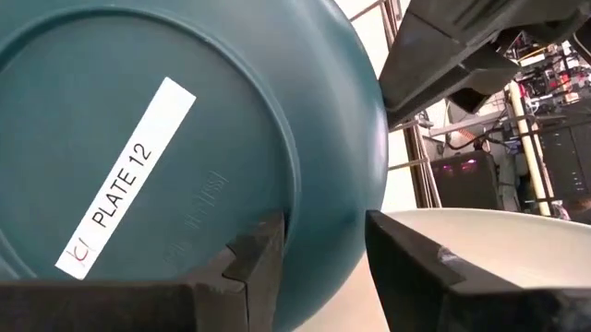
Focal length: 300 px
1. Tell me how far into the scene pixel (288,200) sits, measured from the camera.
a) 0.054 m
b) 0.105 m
b) 0.105 m
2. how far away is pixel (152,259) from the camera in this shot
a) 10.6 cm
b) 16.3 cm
a) 10.6 cm
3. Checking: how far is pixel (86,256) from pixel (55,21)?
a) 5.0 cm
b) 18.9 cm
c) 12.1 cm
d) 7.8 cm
d) 7.8 cm
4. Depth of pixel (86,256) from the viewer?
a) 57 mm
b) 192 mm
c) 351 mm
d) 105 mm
d) 105 mm
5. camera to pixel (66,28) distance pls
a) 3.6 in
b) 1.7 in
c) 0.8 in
a) 3.6 in
